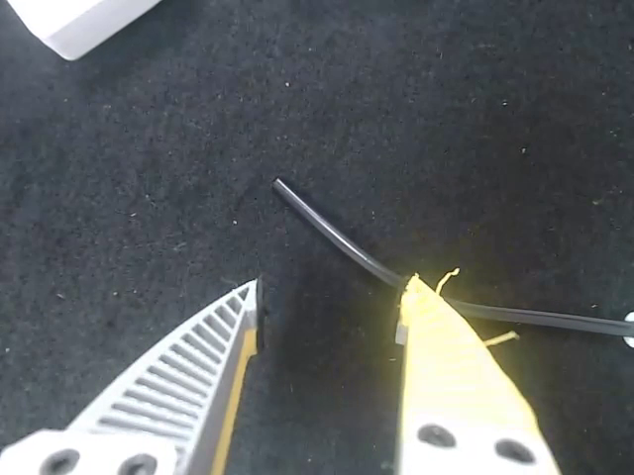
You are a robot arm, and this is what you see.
Distance of point (328, 275) relative to point (412, 257)? [inches]
1.2
From where this photo was taken, how far away is point (389, 313)? [inches]
5.9
how far away is point (569, 97) from the camera in this shot
[inches]
6.3
